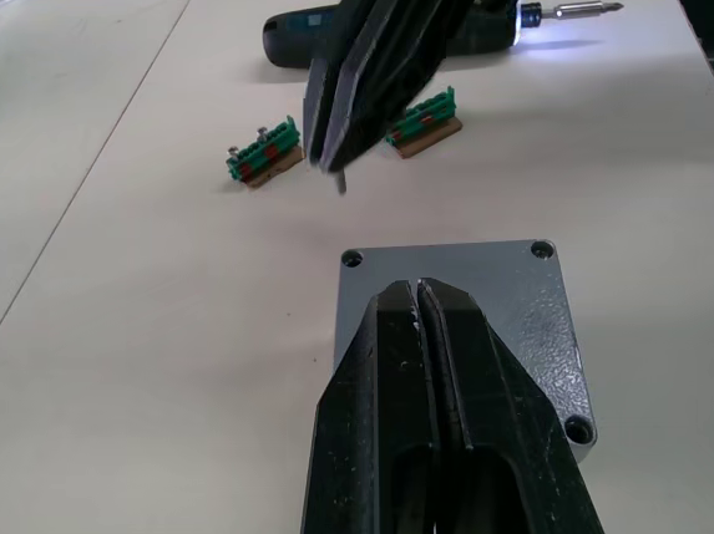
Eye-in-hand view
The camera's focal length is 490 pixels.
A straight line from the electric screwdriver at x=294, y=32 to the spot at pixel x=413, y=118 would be 11.3 cm long.
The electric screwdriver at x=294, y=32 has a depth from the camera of 32.7 cm.
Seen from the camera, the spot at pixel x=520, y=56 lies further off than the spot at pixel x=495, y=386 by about 25.9 cm.
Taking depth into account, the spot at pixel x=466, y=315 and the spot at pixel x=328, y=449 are 2.9 cm apart.
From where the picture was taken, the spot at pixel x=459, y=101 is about 30.9 cm away.
